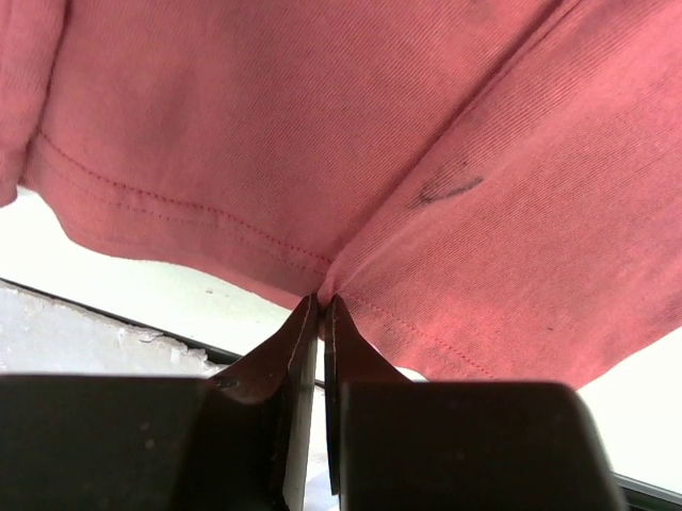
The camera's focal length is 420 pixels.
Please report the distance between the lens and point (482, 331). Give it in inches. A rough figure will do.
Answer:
Approx. 6 inches.
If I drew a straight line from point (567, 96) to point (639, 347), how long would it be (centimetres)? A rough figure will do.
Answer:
Approx. 11 centimetres.
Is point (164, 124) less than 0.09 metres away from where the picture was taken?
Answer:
No.
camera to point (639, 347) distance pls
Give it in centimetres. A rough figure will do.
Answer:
Approx. 16 centimetres.
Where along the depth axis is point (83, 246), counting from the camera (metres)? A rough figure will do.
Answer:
Approx. 0.14 metres.
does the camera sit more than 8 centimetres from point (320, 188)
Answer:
Yes.
